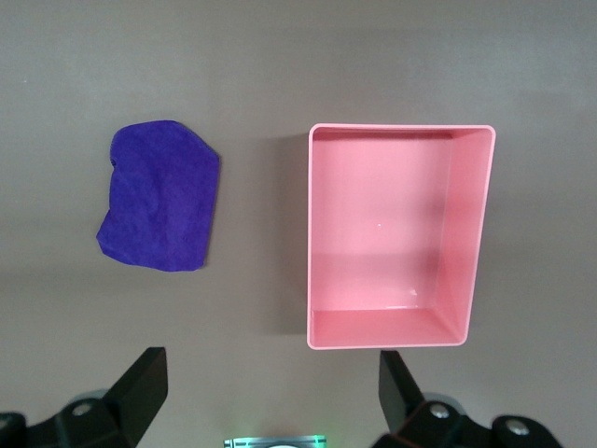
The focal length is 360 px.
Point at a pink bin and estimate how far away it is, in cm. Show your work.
Location: (398, 191)
Opposite edges: (309, 236), (480, 237)
Apparent size = √((480 − 309)² + (237 − 236)²) = 171 px
True size ≈ 25.2 cm
Distance from the camera = focal length × true size ÷ apparent size = 360 × 25.2 ÷ 171 = 53.1 cm
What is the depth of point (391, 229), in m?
0.591
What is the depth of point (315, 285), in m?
0.616
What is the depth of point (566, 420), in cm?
71.9
